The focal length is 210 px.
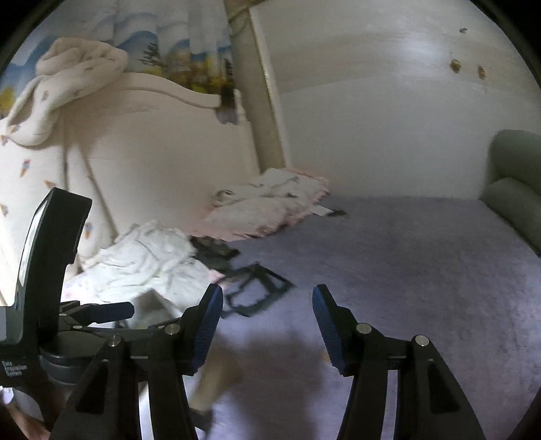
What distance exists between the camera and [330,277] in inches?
17.65

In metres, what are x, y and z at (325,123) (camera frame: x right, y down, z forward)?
(0.296, -0.575, 0.941)

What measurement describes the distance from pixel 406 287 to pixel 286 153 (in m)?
0.975

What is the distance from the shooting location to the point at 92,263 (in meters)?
0.432

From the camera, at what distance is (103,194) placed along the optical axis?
500 mm

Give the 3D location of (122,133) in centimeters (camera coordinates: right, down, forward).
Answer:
(-50.0, -34.6, 52.2)

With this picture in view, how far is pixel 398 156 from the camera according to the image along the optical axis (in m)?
0.815

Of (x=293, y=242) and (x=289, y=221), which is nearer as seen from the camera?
(x=293, y=242)

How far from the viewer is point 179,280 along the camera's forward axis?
0.447 meters

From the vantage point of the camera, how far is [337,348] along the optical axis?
0.072 meters

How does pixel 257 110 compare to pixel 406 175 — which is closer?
pixel 406 175

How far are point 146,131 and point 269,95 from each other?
2.361 feet

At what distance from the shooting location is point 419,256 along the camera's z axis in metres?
0.426

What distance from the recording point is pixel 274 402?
0.214 metres

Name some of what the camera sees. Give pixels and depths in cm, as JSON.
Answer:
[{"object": "purple bed", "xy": [406, 271], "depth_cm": 39.3}]

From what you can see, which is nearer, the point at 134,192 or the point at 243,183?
the point at 134,192

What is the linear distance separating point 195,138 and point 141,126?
267mm

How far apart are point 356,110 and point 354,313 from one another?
93.9 centimetres
